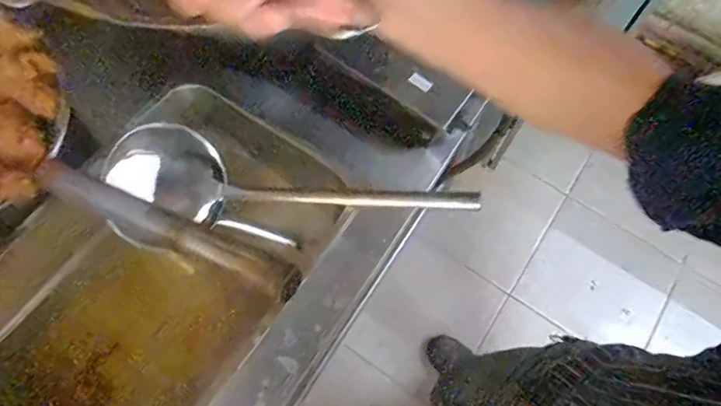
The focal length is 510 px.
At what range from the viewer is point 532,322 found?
146.0 centimetres

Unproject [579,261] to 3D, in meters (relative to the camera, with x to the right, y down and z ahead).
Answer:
(0.642, 0.172, 1.492)

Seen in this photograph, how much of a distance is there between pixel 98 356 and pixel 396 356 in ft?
2.987

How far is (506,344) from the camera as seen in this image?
144.0cm

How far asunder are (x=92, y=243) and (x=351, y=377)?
0.909 meters

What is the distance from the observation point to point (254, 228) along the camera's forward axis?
2.303 ft

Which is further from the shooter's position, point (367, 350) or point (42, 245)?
point (367, 350)

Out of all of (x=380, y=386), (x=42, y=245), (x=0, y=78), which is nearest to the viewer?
(x=0, y=78)

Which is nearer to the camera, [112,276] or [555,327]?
[112,276]

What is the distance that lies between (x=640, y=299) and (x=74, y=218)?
1439 millimetres

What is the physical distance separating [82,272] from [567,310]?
4.432 ft

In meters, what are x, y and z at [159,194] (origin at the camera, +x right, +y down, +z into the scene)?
(-0.279, -0.011, 0.706)

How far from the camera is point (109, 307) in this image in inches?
26.82

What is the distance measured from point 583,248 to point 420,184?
2.762ft

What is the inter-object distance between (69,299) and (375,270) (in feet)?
1.354

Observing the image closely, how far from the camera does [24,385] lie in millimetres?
619

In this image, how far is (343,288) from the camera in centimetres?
73.1

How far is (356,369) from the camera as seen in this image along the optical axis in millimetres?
1417

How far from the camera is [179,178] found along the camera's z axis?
0.721 metres

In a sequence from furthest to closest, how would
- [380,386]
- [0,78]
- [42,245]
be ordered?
[380,386] → [42,245] → [0,78]

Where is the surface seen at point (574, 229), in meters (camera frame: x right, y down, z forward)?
(0.612, 0.074, 1.454)

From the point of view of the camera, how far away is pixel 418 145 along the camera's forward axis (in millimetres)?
816

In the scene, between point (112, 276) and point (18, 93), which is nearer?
point (18, 93)
